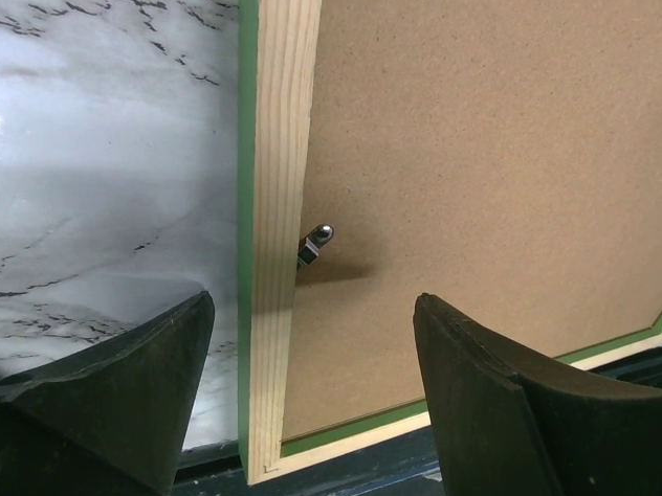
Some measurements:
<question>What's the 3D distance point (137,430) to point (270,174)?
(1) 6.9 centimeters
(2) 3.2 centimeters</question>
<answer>1</answer>
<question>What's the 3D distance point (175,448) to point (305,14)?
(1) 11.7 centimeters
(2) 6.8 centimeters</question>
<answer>1</answer>
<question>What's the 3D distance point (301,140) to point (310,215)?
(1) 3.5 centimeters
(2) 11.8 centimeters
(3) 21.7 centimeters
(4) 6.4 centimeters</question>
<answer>1</answer>
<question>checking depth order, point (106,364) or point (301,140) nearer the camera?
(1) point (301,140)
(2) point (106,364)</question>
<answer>2</answer>
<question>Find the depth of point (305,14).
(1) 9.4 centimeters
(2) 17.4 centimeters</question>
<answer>1</answer>
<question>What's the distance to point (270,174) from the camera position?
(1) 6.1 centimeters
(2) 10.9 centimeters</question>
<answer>2</answer>
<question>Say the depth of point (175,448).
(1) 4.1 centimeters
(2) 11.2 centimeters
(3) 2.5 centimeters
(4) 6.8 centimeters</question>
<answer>2</answer>
